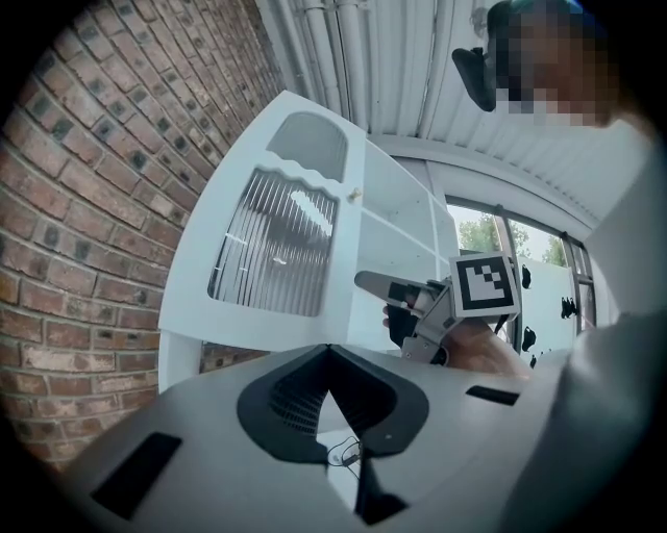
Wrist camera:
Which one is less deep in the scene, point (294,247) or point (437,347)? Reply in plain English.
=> Comparing point (294,247) and point (437,347), the smaller distance from the camera belongs to point (437,347).
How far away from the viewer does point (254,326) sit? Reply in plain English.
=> The depth of point (254,326) is 20.8 centimetres.
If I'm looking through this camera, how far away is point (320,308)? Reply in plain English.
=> Point (320,308) appears at a camera distance of 26.2 centimetres.
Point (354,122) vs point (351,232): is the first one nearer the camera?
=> no
